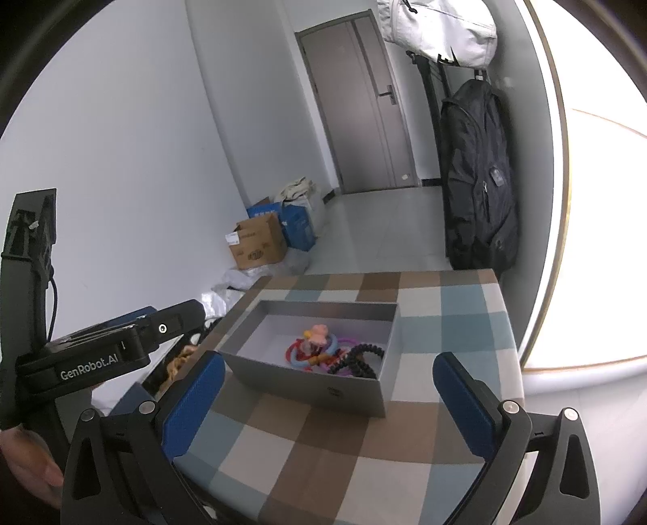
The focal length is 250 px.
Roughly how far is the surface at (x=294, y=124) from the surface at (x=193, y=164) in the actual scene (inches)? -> Roughly 49.5 inches.
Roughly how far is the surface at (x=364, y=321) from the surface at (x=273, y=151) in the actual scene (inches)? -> Roughly 70.6 inches.
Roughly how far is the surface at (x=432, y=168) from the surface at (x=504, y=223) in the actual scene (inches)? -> Roughly 83.9 inches.
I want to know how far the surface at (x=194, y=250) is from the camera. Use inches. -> Roughly 43.4 inches.
